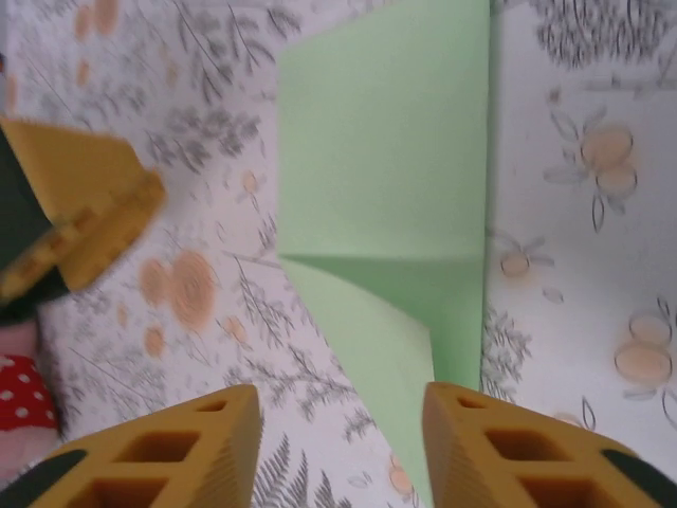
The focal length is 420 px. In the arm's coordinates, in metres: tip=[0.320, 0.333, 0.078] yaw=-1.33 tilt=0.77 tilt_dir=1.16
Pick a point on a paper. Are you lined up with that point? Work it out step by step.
Paper: pixel (384, 95)
Where the gripper would land if lowered vertically: (458, 346)
Offset right in the image: about -0.029 m
Offset up in the image: about 0.095 m
Image right, in the arm's axes = (cos(yaw), sin(yaw)) = (cos(-1.33), sin(-1.33)) = (0.238, -0.971)
Image up, in the arm's axes = (-sin(yaw), cos(yaw)) = (0.971, 0.238)
Move = offset right * image right + offset up * image up = -0.029 * (0.238, -0.971) + 0.095 * (0.971, 0.238) = (0.085, 0.051) m
Target = tip + move = (0.320, 0.333) + (0.085, 0.051) = (0.405, 0.384) m
Distance to move = sqrt(0.085^2 + 0.051^2) = 0.099 m
Lined up (within 0.02 m)? 0.099 >= 0.02, so no
